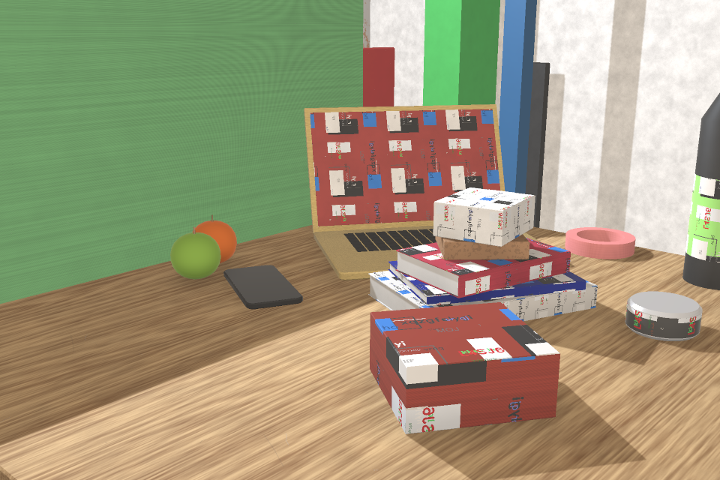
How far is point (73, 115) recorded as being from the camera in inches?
46.39

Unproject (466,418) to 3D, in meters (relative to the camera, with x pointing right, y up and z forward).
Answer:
(0.097, -0.163, 0.704)

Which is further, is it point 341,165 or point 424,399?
point 341,165

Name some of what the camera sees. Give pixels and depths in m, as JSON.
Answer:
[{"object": "box", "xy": [484, 216], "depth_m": 0.947}, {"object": "book", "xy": [480, 271], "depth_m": 0.928}]

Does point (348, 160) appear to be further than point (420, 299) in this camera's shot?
Yes

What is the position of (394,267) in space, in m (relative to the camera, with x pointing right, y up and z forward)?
(0.047, -0.037, 1.036)

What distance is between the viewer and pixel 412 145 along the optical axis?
1.390m

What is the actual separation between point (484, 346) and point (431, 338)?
0.167 feet

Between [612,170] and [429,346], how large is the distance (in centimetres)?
306.1

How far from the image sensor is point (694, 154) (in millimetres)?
3277

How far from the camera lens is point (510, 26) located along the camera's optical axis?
2.953 metres

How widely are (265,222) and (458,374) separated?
87.9 cm

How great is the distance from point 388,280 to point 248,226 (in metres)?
0.528

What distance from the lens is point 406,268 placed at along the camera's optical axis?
100.3 cm

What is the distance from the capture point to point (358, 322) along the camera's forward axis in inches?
37.70

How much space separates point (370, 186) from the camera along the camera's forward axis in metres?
1.365

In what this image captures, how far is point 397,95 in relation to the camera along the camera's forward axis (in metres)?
4.357

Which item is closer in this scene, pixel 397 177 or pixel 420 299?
pixel 420 299
